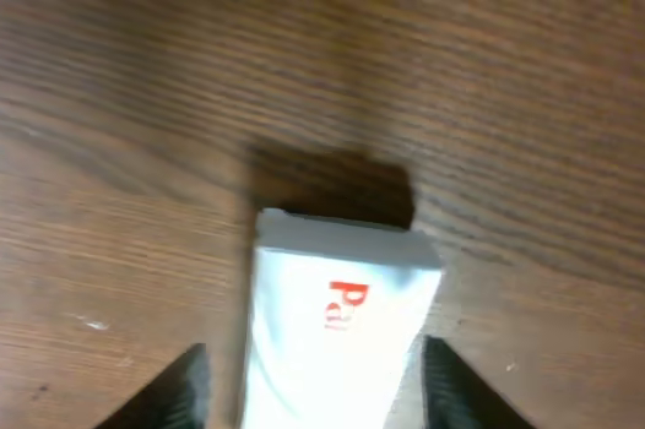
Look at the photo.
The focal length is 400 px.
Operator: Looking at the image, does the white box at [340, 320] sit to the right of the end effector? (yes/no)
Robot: Yes
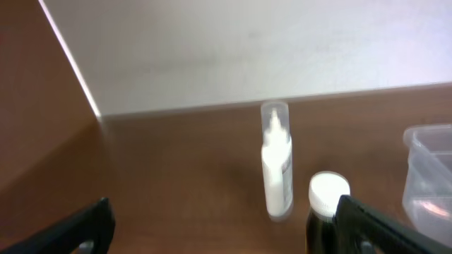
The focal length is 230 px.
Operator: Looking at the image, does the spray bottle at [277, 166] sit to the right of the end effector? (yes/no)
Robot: Yes
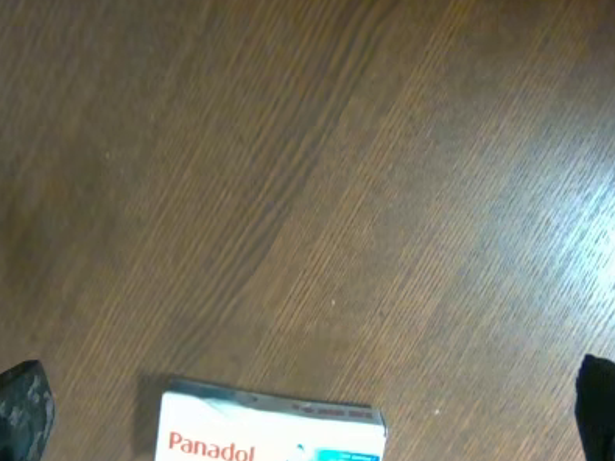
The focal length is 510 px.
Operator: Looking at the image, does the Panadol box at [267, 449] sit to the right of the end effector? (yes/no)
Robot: No
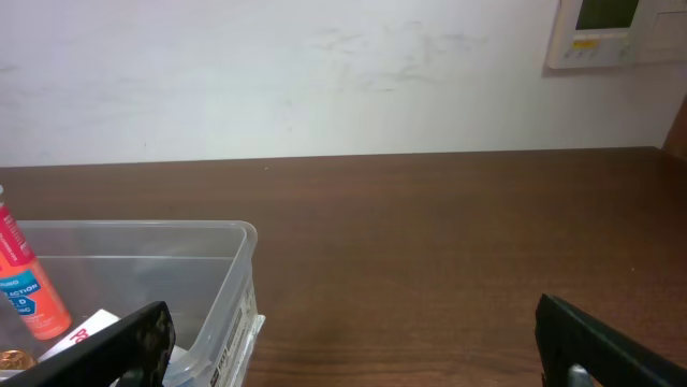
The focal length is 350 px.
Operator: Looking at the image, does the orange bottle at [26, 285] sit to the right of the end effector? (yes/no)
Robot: No
